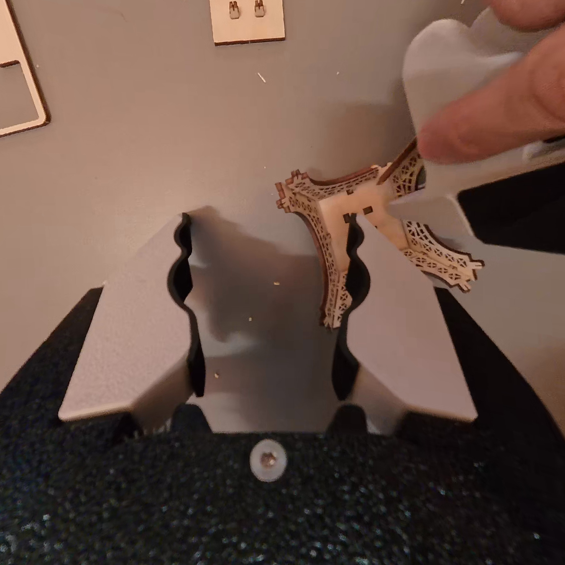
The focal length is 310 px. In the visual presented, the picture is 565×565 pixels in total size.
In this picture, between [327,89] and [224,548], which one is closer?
[224,548]

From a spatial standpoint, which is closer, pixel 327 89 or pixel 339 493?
pixel 339 493

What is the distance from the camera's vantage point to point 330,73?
0.13 meters

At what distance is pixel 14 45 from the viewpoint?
119 millimetres

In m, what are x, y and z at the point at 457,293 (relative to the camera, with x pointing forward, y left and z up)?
(0.166, -0.091, -0.004)

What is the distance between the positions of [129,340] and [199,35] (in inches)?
5.31

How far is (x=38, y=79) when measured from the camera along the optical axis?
0.12m

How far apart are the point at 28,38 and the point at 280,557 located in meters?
0.20

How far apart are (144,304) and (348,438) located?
6.0 centimetres

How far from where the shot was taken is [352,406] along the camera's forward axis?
6.5 cm

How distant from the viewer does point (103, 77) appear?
127mm

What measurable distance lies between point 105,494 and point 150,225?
0.396 feet

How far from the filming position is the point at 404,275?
0.10 metres

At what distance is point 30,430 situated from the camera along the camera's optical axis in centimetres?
5.9

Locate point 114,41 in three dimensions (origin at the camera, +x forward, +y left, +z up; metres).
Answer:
(0.124, 0.075, 0.108)

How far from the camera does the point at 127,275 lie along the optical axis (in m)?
0.09

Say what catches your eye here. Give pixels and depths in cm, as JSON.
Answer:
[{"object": "emptied part sheet", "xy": [2, 40], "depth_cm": 11.8}, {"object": "wooden model", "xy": [337, 210], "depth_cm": 14.8}]

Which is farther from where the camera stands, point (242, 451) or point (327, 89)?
point (327, 89)
